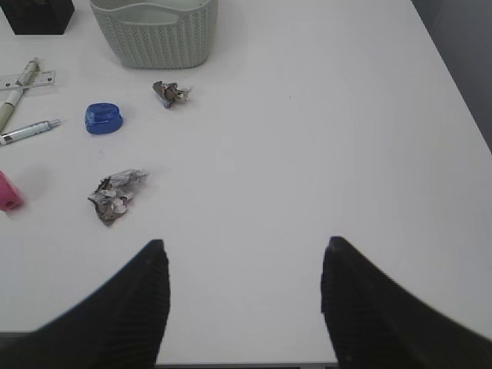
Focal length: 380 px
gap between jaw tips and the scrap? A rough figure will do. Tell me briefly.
I'd put it at 29 cm.
